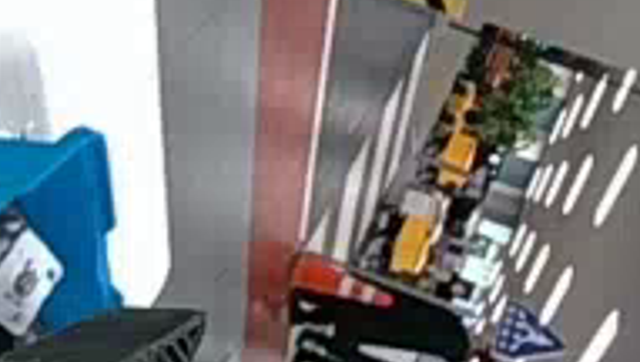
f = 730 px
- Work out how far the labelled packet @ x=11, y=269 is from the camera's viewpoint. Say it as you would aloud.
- Fifty-seven centimetres.
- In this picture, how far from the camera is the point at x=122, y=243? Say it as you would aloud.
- Eighty centimetres.
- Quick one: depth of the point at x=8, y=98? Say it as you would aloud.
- Fifty-four centimetres.
